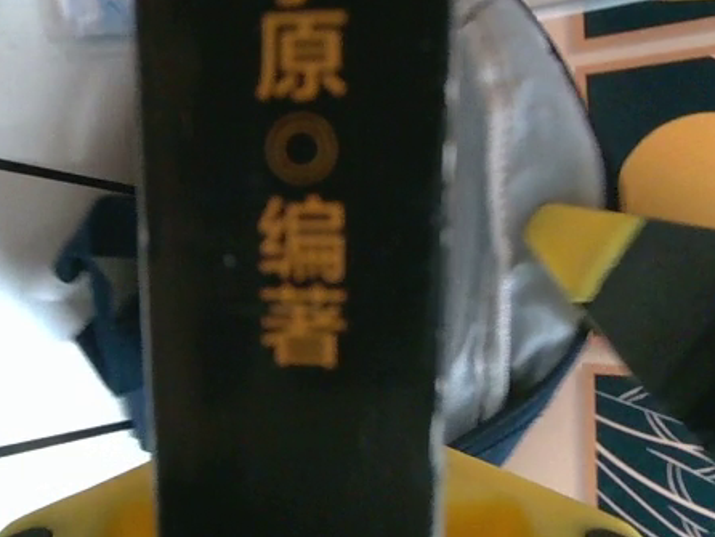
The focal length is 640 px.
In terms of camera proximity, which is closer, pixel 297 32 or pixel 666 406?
pixel 297 32

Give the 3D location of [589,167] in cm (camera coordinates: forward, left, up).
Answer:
(23.8, -8.5, 3.7)

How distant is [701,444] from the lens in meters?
0.197

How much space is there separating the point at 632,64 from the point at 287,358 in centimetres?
79.7

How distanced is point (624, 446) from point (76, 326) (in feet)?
2.138

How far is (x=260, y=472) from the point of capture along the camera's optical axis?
0.162ft

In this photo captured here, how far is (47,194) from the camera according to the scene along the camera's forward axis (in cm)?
22.7

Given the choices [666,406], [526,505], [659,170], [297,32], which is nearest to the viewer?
[297,32]

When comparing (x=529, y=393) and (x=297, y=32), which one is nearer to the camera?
(x=297, y=32)

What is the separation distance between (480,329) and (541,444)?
0.576m

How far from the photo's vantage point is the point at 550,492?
75 mm

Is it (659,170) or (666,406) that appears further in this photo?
(659,170)

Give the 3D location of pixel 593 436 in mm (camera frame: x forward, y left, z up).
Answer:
(739, -261, -186)

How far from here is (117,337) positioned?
0.241m

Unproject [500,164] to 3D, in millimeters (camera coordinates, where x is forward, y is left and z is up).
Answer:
(234, -52, 38)

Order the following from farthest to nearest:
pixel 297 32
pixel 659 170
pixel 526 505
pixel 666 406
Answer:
pixel 659 170 → pixel 666 406 → pixel 526 505 → pixel 297 32

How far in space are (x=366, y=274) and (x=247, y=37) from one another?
2.0 centimetres

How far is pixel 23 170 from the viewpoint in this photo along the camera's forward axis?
218 mm

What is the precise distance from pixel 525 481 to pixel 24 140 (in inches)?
8.30

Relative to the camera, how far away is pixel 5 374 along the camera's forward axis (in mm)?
214

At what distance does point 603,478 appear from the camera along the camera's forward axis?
0.735 metres

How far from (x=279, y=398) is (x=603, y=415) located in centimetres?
75.7

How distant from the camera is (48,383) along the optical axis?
22.9 centimetres
